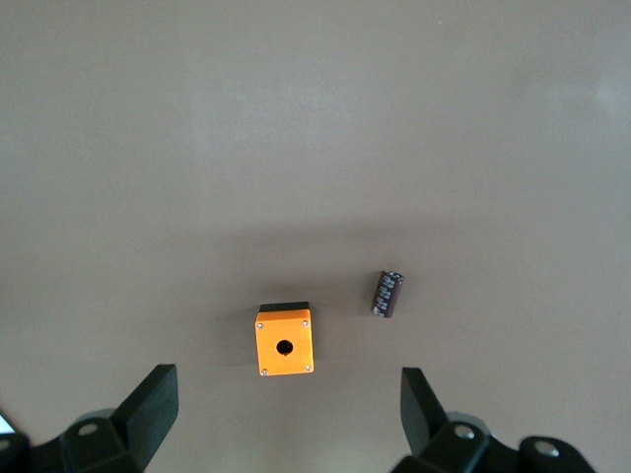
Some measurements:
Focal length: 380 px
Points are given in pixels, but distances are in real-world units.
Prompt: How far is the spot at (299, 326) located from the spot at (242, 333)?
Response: about 0.109 m

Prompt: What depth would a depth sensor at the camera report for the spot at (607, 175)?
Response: about 0.530 m

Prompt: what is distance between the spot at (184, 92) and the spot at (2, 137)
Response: about 0.245 m

